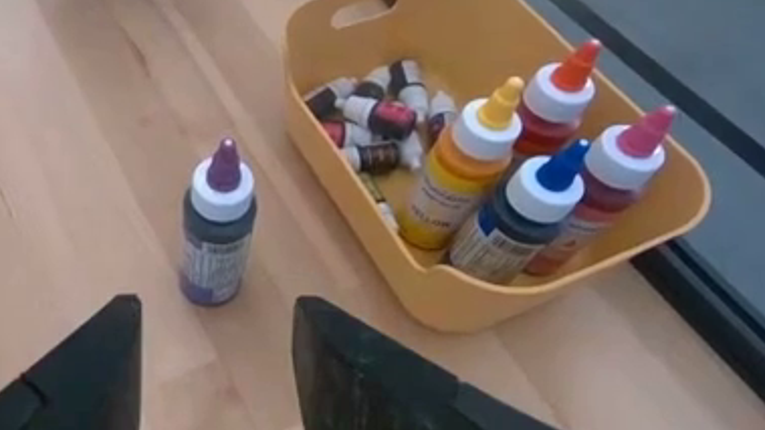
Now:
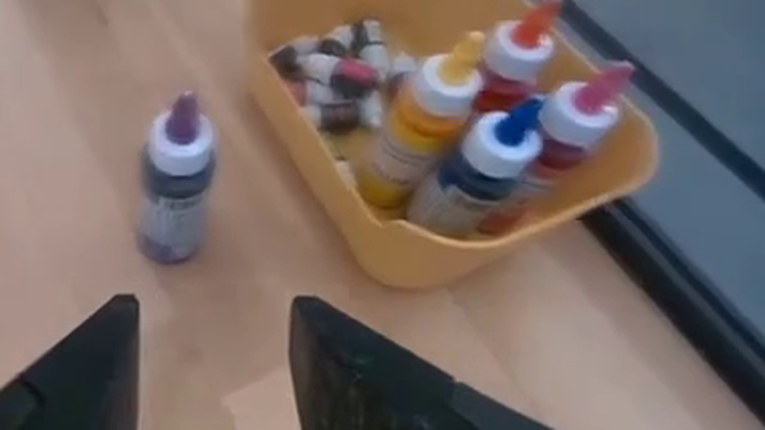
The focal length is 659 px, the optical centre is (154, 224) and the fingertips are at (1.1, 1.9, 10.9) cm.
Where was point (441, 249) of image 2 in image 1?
[484, 294]
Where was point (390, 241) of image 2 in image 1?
[433, 286]
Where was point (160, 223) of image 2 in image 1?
[202, 267]
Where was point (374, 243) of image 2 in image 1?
[416, 287]
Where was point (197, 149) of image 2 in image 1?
[238, 196]
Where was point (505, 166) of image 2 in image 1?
[549, 211]
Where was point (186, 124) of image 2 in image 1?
[228, 173]
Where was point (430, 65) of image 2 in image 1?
[470, 110]
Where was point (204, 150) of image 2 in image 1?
[246, 196]
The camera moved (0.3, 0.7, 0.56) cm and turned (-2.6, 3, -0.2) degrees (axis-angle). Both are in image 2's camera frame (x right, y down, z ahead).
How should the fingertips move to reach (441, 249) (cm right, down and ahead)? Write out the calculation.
In image 1: (484, 294)
Lens distortion: small
Without the rotation = (484, 294) rotated by (2.6, -3, 0.2) degrees = (441, 264)
Disparity in y = 264 - 249 = 15 px
Pixels from centre = 264 - 224 = 40 px
Depth = (focal length × move down - pixels from centre × move ahead) / disparity = (659 × 0.7 - 40 × 0.56) / 15 = (461.3 - 22.4) / 15 = 438.9 / 15 = 29.3 cm
Right of the camera = (x - centre x) × depth / focal length = (441 - 154) × 29.3 / 659 = 12.8 cm
Down from the camera = (y - centre y) × depth / focal length = (249 - 224) × 29.3 / 659 = 1.1 cm
From the fingertips = (right, down, depth) - fingertips = (12.8, 1.1, 29.3) - (1.1, 1.9, 10.9) = (11.7, -0.8, 18.4) cm
Would the fingertips close on that exact spot? no
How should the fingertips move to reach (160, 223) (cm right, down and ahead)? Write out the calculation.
In image 1: (202, 267)
Lens distortion: small
Without the rotation = (202, 267) rotated by (2.6, -3, 0.2) degrees = (167, 237)
Disparity in y = 237 - 223 = 14 px
Pixels from centre = 237 - 224 = 13 px
Depth = (focal length × move down - pixels from centre × move ahead) / disparity = (659 × 0.7 - 13 × 0.56) / 14 = (461.3 - 7.28) / 14 = 454.02 / 14 = 32.4 cm
Right of the camera = (x - centre x) × depth / focal length = (160 - 154) × 32.4 / 659 = 0.3 cm
Down from the camera = (y - centre y) × depth / focal length = (223 - 224) × 32.4 / 659 = 0.0 cm
From the fingertips = (right, down, depth) - fingertips = (0.3, 0.0, 32.4) - (1.1, 1.9, 10.9) = (-0.8, -1.9, 21.5) cm
Would the fingertips close on that exact spot? no
